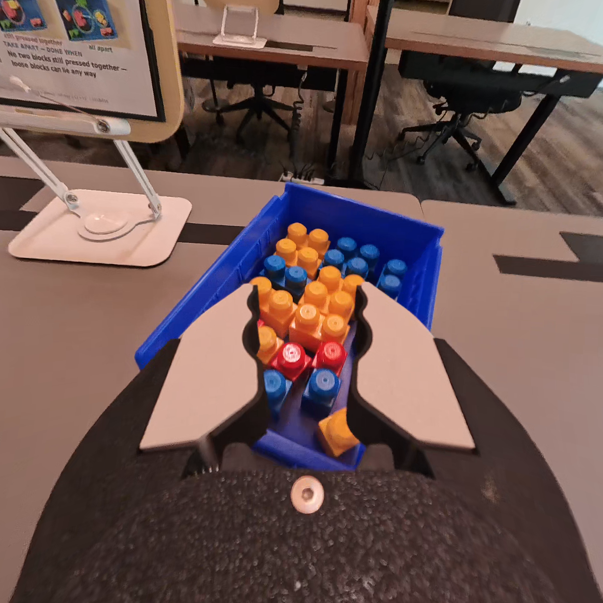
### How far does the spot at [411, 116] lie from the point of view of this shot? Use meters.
Its depth is about 2.593 m.

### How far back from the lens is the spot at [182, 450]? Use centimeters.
Approximately 6.1 cm.

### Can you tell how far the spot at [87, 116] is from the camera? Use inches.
That's 11.3 in.

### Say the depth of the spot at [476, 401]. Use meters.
Approximately 0.070 m.

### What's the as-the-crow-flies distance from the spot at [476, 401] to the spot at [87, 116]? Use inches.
Approximately 15.9 in.

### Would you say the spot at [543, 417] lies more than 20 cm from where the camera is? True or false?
True

